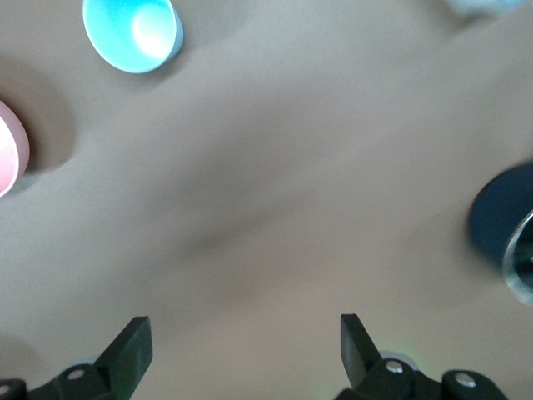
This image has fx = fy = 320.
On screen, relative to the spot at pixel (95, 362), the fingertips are higher.
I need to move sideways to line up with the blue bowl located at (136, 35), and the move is 12.6 centimeters left.
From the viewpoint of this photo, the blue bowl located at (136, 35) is 33.5 centimeters away.
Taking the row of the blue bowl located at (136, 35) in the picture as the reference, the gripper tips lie below it.
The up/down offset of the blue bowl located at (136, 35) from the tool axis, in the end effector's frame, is 21.3 centimeters up.
